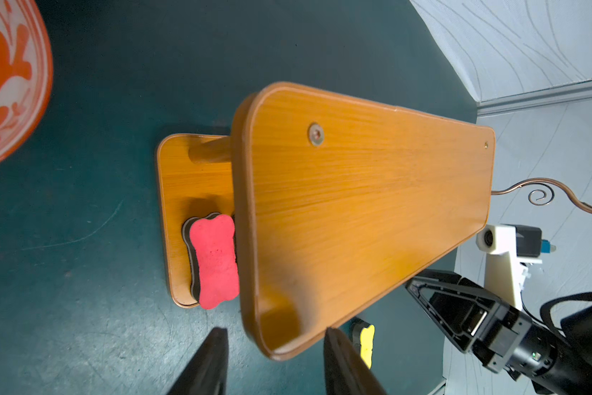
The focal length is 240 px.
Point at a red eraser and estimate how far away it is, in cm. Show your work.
Location: (210, 234)
Opposite edges: (209, 218), (221, 301)
Apparent size = √((221 - 209)² + (301 - 218)²) = 84 px
Real size ≈ 6.6 cm
Distance from the camera = focal length × real size / apparent size = 240 × 6.6 / 84 = 18.9 cm
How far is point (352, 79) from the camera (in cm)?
32.0
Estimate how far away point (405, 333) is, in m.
0.490
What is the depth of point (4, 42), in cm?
11.5
